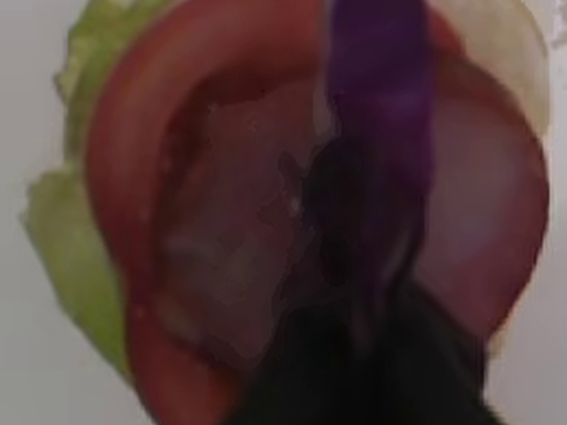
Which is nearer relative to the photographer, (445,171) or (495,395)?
(445,171)

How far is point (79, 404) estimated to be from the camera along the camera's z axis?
21.8cm

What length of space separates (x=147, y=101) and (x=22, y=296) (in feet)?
0.205

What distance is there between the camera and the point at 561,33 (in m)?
0.189

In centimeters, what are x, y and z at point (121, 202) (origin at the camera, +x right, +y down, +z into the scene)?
(-2.5, -0.2, 17.0)

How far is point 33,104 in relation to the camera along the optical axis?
0.639 feet

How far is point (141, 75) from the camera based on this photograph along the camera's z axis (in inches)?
6.42

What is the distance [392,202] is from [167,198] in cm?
5.5

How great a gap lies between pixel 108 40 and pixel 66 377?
0.074 m

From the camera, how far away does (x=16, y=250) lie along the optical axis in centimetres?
20.6

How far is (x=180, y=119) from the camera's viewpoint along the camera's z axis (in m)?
0.164

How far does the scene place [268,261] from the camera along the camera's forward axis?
0.523 ft

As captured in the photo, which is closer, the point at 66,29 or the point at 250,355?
the point at 250,355

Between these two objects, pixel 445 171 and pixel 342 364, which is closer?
pixel 342 364

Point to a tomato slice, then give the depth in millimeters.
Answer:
[184,154], 161 millimeters

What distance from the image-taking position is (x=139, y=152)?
0.166 meters

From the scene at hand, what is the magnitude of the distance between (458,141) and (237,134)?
3.2 centimetres

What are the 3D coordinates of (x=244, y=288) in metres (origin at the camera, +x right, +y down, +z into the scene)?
(-0.006, 0.011, 0.162)
